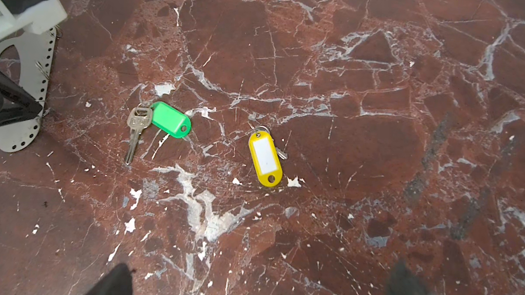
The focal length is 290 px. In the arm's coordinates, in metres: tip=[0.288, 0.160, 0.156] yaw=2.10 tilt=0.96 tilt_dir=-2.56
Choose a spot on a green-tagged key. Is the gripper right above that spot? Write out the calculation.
Green-tagged key: pixel (134, 129)
Where the gripper would land: (268, 277)
Error right in the image ≈ -0.125 m
Error up in the image ≈ 0.119 m
Image right, in the arm's axes = (cos(yaw), sin(yaw)) = (cos(2.10), sin(2.10)) = (-0.505, 0.863)
Image up, in the arm's axes = (-sin(yaw), cos(yaw)) = (-0.863, -0.505)
Move = error right × image right + error up × image up = -0.125 × (-0.505, 0.863) + 0.119 × (-0.863, -0.505) = (-0.040, -0.168) m
Goal = tip + move = (0.288, 0.160) + (-0.040, -0.168) = (0.248, -0.008) m
Distance to move = √((-0.040)² + (-0.168)²) = 0.173 m
Lined up (within 0.02 m)? 0.173 ≥ 0.02, so no
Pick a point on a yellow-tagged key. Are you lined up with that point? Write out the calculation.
Yellow-tagged key: pixel (265, 158)
Where the gripper would land: (268, 277)
Error right in the image ≈ 0.000 m
Error up in the image ≈ 0.087 m
Image right, in the arm's axes = (cos(yaw), sin(yaw)) = (cos(2.10), sin(2.10)) = (-0.505, 0.863)
Image up, in the arm's axes = (-sin(yaw), cos(yaw)) = (-0.863, -0.505)
Move = error right × image right + error up × image up = 0.000 × (-0.505, 0.863) + 0.087 × (-0.863, -0.505) = (-0.075, -0.044) m
Goal = tip + move = (0.288, 0.160) + (-0.075, -0.044) = (0.213, 0.116) m
Distance to move = √((-0.075)² + (-0.044)²) = 0.087 m
Lined up (within 0.02 m)? 0.087 ≥ 0.02, so no
